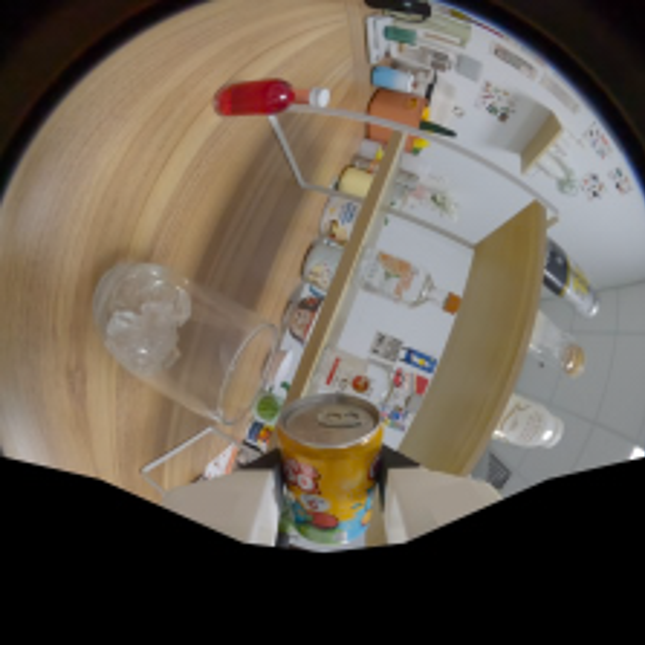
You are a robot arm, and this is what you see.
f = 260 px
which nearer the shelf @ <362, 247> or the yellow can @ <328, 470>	the yellow can
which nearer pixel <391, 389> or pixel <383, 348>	pixel <391, 389>
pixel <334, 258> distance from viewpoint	57.8cm
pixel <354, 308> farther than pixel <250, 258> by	165.6cm
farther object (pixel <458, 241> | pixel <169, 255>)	pixel <458, 241>
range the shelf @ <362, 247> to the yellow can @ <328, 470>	16.4cm
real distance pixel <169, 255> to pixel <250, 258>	16.1cm
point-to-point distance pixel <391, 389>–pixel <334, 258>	42.8cm
